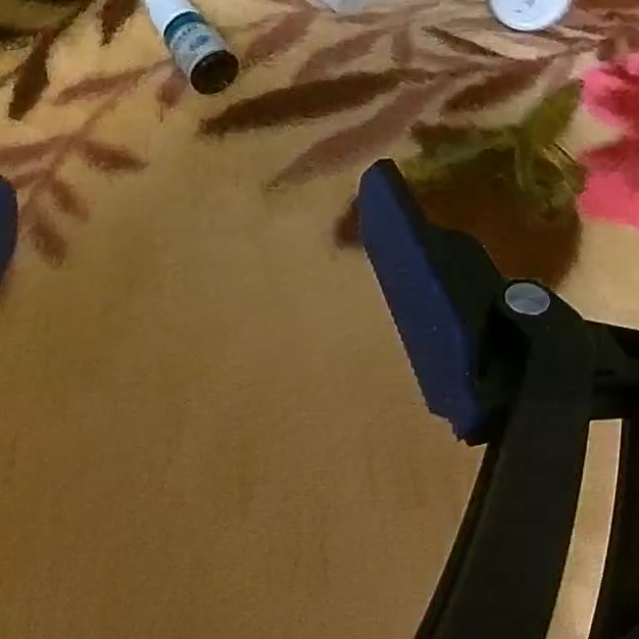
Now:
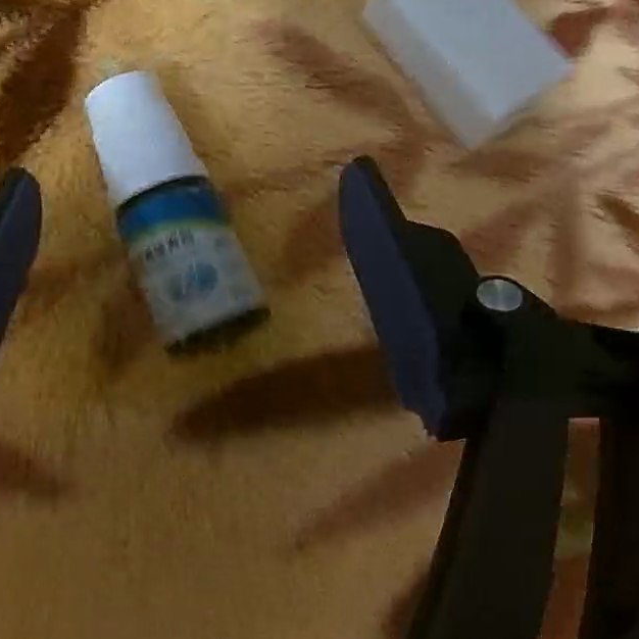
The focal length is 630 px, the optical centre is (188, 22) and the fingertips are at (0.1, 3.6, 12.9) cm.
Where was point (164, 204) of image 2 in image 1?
[182, 19]
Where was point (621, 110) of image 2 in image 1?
out of view
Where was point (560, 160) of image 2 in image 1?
[400, 15]
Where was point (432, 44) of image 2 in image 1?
out of view
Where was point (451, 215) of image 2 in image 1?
[332, 37]
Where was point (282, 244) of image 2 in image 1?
[244, 51]
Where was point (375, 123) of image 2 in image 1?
[287, 6]
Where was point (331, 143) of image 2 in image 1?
[264, 13]
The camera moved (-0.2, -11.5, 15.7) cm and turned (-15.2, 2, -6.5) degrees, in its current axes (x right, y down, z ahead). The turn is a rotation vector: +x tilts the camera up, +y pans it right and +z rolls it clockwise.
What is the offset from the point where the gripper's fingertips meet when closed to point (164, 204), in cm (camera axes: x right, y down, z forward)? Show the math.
Match in image 1: (182, 19)
Lens distortion: small
Without the rotation = (182, 19) rotated by (15.2, -2, 6.5) degrees = (169, -154)
Shift in y = -154 - 204 = -358 px
Pixels from centre = -154 - 22 = -176 px
Depth = (focal length * move down - pixels from centre * move ahead) / shift = (630 * (-11.5) - (-176) * 15.7) / (-358) = (-7245 - (-2763.2)) / (-358) = -4481.8 / (-358) = 12.5 cm
Right of the camera = (x - centre x) * depth / focal length = (164 - 188) * 12.5 / 630 = -0.5 cm
Down from the camera = (y - centre y) * depth / focal length = (204 - 22) * 12.5 / 630 = 3.6 cm
From the fingertips = (right, down, depth) - fingertips = (-0.5, 3.6, 12.5) - (0.1, 3.6, 12.9) = (-0.6, 0.0, -0.4) cm
Would the fingertips close on that exact spot? yes
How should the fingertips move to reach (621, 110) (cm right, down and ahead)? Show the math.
Match in image 1: out of view, so can't triangulate
Estimated depth ~ 16.7 cm
Right of the camera ~ 14.0 cm
Down from the camera ~ 2.9 cm
From the fingertips = (right, down, depth) - fingertips = (14.0, 2.9, 16.7) - (0.1, 3.6, 12.9) = (13.9, -0.7, 3.8) cm
Would the fingertips close on that exact spot? no
